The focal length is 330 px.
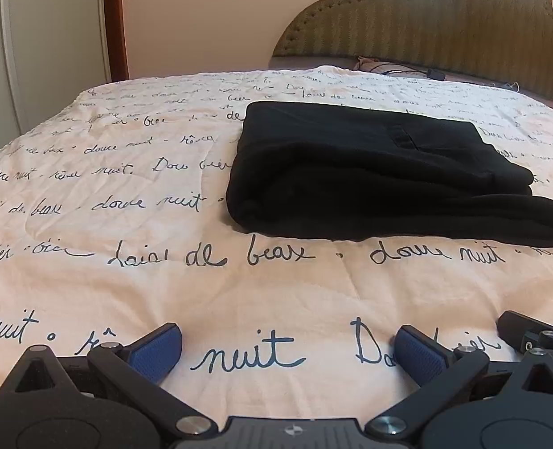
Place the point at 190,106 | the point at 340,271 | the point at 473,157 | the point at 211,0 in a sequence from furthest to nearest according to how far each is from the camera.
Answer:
the point at 211,0
the point at 190,106
the point at 473,157
the point at 340,271

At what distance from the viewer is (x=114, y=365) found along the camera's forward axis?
3.19 inches

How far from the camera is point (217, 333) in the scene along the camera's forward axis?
140 mm

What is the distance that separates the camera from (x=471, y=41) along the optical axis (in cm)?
126.2

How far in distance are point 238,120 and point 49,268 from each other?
287mm

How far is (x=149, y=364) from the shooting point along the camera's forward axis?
0.345ft

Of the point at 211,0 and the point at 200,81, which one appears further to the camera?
the point at 211,0

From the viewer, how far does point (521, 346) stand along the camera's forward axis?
0.115 metres

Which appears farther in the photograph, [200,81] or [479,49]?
[479,49]

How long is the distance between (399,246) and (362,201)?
0.116 ft

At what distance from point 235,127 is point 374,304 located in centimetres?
28.5

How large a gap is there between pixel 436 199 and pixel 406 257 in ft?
0.160

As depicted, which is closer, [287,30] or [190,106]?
[190,106]

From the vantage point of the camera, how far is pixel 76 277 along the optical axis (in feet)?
0.540

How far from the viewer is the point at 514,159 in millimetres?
328

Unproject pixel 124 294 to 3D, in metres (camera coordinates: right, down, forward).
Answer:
(-0.079, 0.035, 0.156)

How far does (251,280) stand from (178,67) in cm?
160.1

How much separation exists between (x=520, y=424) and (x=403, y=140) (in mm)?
261

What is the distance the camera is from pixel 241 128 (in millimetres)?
371

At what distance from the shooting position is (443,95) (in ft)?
1.983

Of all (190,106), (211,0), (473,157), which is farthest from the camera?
(211,0)

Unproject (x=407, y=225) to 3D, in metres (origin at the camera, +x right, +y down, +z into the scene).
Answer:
(0.083, 0.000, 0.199)

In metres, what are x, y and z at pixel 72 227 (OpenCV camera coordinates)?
(-0.144, 0.000, 0.202)
